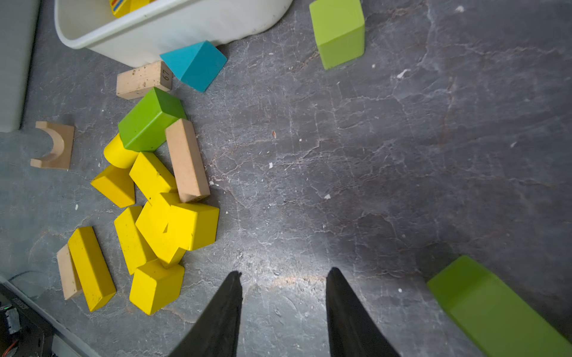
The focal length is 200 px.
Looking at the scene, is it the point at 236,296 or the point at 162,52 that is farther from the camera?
the point at 162,52

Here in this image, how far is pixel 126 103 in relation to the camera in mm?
252

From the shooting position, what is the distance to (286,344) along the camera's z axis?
0.16m

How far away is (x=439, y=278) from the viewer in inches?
4.67

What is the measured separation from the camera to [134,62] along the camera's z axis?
0.21m

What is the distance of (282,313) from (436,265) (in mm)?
115

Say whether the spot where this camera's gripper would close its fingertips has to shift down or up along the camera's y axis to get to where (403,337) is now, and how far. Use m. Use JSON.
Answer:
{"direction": "down", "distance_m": 0.049}

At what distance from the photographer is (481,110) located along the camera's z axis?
122 millimetres

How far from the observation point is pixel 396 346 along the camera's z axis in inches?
5.15

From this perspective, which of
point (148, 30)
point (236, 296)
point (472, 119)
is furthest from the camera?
point (148, 30)

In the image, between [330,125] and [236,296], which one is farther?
[330,125]

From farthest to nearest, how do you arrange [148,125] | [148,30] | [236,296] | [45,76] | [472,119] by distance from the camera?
1. [45,76]
2. [148,125]
3. [148,30]
4. [472,119]
5. [236,296]

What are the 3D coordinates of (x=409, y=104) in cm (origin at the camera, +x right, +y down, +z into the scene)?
(8.8, -4.3, 13.6)

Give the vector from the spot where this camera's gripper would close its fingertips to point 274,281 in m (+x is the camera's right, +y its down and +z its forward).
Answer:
(-0.006, 0.033, 0.070)

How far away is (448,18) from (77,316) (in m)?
0.48

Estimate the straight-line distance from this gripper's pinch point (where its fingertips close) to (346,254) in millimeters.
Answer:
69

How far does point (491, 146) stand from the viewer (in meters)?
0.12

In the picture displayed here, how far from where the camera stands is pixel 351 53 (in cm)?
14.5

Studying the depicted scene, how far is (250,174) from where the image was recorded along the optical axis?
17.9 cm

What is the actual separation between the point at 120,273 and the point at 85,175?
0.14 m

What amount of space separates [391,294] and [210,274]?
0.15m

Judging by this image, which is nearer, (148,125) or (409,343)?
(409,343)

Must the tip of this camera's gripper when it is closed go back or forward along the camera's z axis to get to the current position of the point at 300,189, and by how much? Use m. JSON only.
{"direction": "forward", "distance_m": 0.066}

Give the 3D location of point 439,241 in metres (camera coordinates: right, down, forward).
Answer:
(0.099, 0.040, 0.125)

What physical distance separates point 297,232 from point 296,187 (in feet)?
0.11

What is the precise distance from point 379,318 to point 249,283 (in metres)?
0.10

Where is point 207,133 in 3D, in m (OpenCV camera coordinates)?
(-0.074, -0.037, 0.200)
